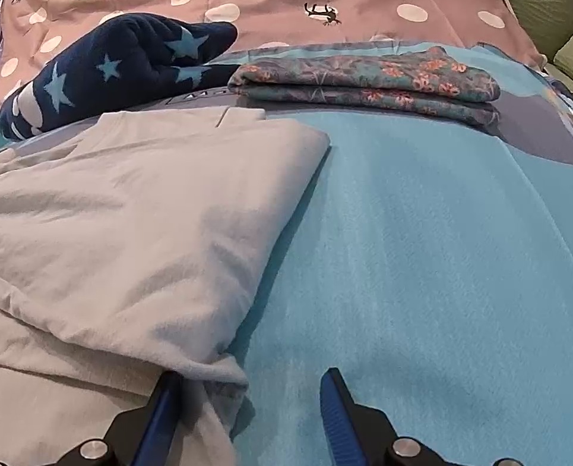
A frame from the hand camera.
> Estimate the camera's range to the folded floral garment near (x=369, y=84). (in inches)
10.0
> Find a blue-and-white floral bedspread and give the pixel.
no blue-and-white floral bedspread in view
